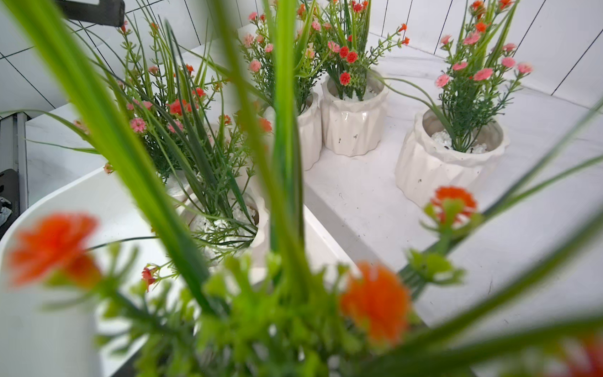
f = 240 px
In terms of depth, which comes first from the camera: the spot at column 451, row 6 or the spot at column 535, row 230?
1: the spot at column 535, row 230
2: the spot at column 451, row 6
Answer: 1
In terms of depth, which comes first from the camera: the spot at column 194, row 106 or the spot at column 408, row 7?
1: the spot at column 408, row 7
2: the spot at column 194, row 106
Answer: 2
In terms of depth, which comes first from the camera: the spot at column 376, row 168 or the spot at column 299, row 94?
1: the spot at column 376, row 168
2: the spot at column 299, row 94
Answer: 2
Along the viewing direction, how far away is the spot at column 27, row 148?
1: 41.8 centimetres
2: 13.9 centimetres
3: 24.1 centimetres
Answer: 1
